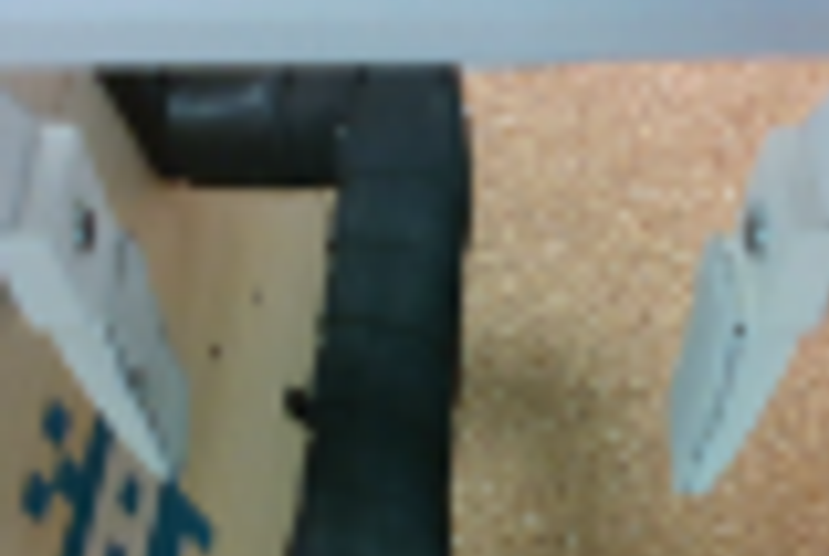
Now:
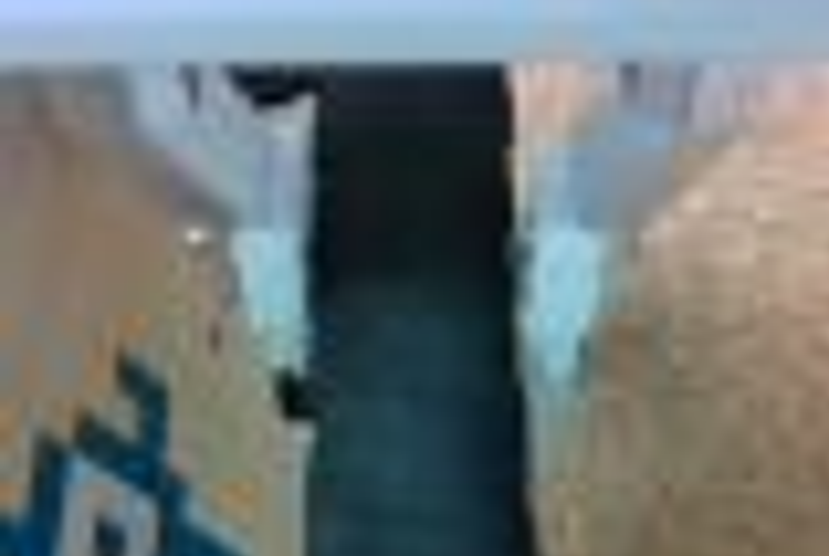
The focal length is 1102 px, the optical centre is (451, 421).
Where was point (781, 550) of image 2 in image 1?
out of view
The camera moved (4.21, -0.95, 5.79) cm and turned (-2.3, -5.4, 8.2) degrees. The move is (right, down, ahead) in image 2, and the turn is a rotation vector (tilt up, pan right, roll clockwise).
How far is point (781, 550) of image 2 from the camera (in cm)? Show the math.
In image 1: out of view, so can't triangulate
Estimated depth ≈ 24.8 cm
